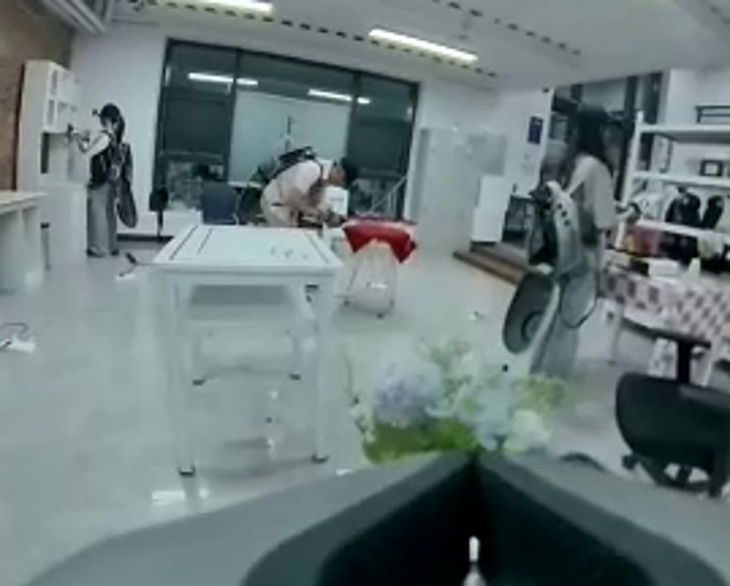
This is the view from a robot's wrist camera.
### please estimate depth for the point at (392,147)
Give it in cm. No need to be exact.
542 centimeters from the camera.

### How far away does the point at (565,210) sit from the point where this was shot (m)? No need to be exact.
The camera is 1.64 meters from the point at (565,210).

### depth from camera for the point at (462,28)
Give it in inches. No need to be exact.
Close to 139 inches.

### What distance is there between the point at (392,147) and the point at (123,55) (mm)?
The distance is about 3613 millimeters.

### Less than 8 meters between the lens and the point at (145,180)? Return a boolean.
True

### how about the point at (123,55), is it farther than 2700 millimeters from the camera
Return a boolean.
True

